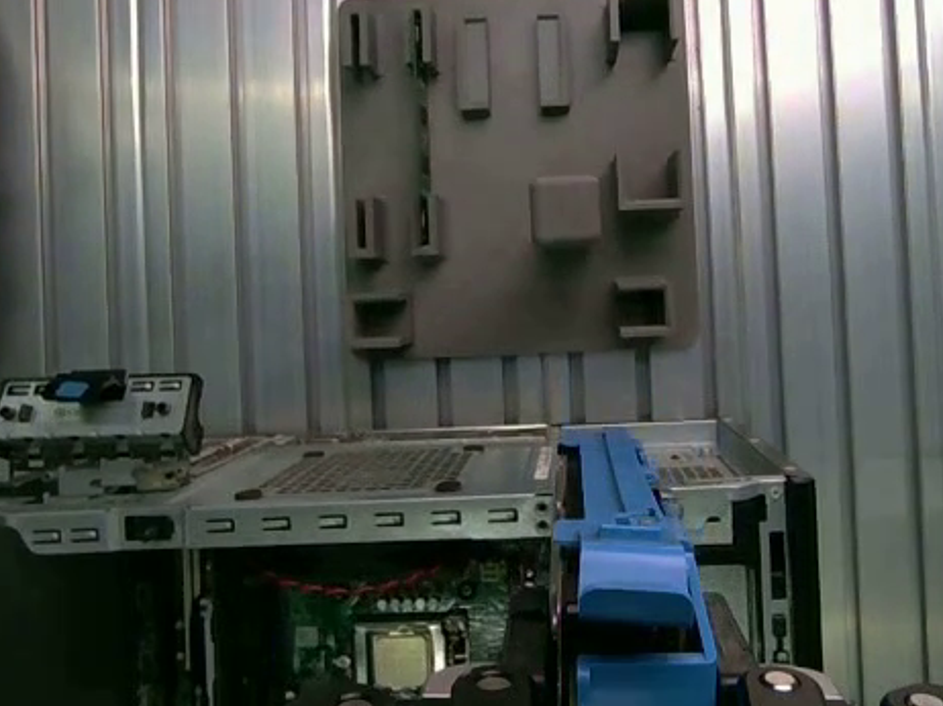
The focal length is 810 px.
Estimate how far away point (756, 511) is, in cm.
31.4
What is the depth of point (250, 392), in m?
0.484
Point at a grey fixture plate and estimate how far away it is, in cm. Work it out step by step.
Position in the image: (517, 121)
Endpoints: (345, 178), (690, 164)
Apparent size = √((690 - 345)² + (178 - 164)²) = 345 px
True size ≈ 20.2 cm
Distance from the camera = focal length × true size / apparent size = 810 × 20.2 / 345 = 47.4 cm
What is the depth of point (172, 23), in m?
0.489
